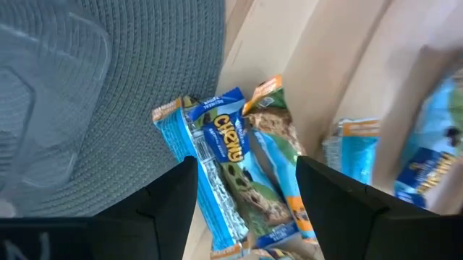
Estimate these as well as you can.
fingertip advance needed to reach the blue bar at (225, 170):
5 cm
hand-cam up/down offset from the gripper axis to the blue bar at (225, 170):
down: 3 cm
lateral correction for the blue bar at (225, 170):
left
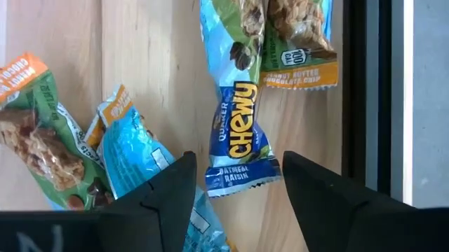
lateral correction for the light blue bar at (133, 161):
left
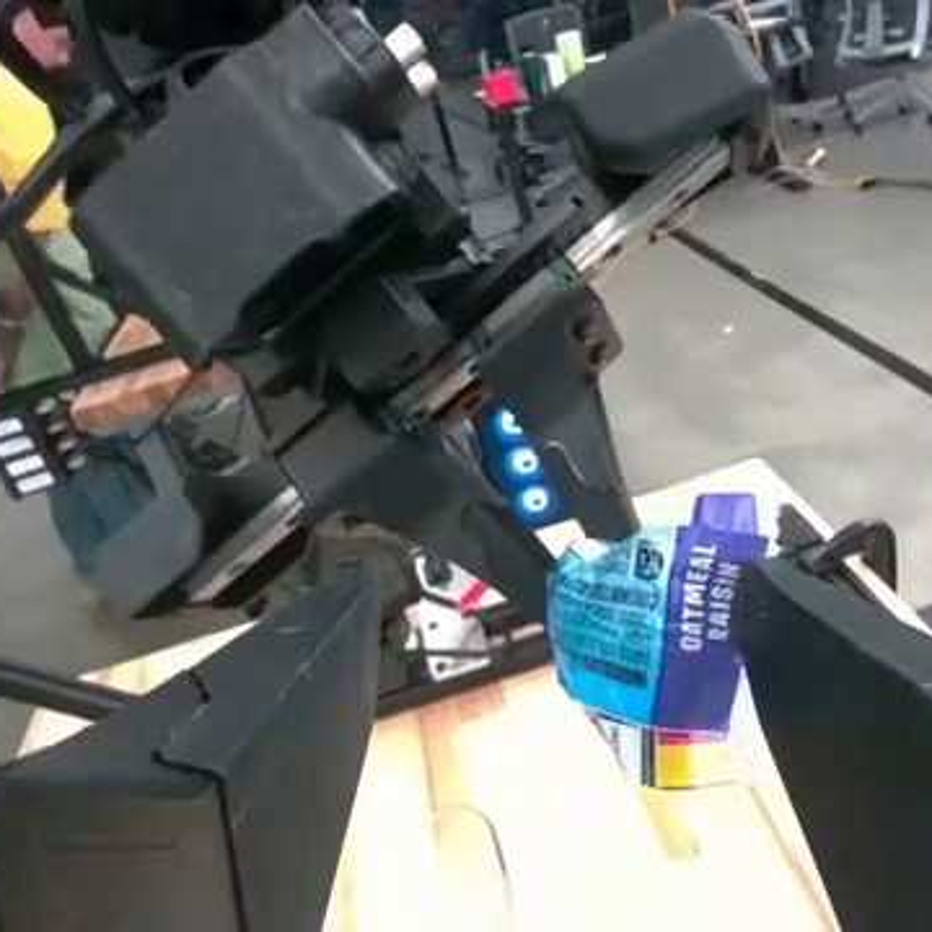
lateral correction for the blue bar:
right
